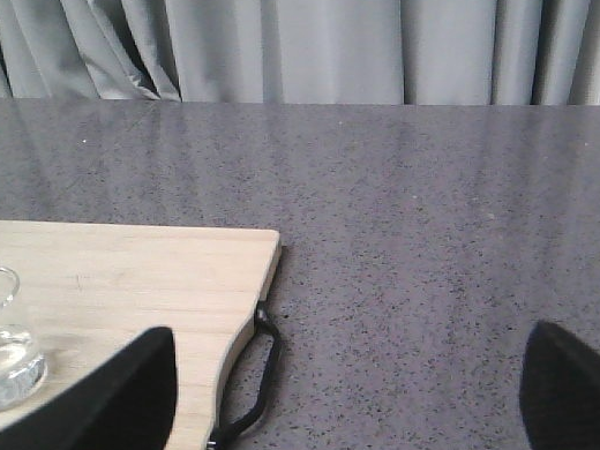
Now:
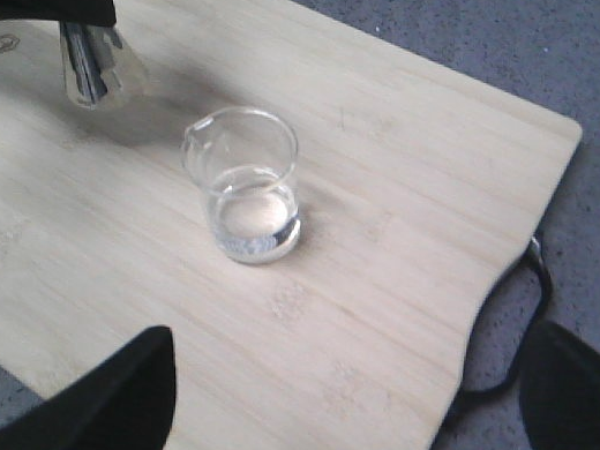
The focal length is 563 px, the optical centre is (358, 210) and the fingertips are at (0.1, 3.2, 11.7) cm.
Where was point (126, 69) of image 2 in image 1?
out of view
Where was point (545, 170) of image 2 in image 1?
[255, 263]
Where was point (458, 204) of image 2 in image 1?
[191, 305]
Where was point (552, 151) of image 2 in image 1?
[258, 251]
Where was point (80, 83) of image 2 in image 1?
out of view
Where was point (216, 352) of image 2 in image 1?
out of view
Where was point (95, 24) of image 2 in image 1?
out of view
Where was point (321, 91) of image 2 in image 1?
[55, 271]
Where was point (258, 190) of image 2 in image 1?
out of view
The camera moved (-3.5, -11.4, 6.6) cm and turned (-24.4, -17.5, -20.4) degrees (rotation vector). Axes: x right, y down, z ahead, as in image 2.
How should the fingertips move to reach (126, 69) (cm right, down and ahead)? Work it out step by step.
In image 1: out of view, so can't triangulate
Depth by eye: about 28.8 cm
Right of the camera = (x - centre x) * depth / focal length = (126 - 358) * 28.8 / 563 = -11.9 cm
Down from the camera = (y - centre y) * depth / focal length = (69 - 210) * 28.8 / 563 = -7.2 cm
From the fingertips = (right, down, depth) - fingertips = (-11.9, -7.2, 28.8) - (0.1, 3.2, 11.7) = (-12.0, -10.4, 17.1) cm
Between the fingers? no
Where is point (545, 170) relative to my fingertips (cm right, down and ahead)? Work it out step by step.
In image 1: (255, 263)
Lens distortion: small
Corrected for the turn = (255, 263) rotated by (24.4, 17.5, 20.4) degrees = (459, 10)
Disparity in y = 10 - 170 = -160 px
Pixels from centre = 10 - 210 = -200 px
Depth = (focal length * move down - pixels from centre * move ahead) / disparity = (563 * (-11.4) - (-200) * 6.6) / (-160) = (-6418.2 - (-1320)) / (-160) = -5098.2 / (-160) = 31.9 cm
Right of the camera = (x - centre x) * depth / focal length = (545 - 358) * 31.9 / 563 = 10.6 cm
Down from the camera = (y - centre y) * depth / focal length = (170 - 210) * 31.9 / 563 = -2.3 cm
From the fingertips = (right, down, depth) - fingertips = (10.6, -2.3, 31.9) - (0.1, 3.2, 11.7) = (10.5, -5.5, 20.2) cm
Between the fingers? no
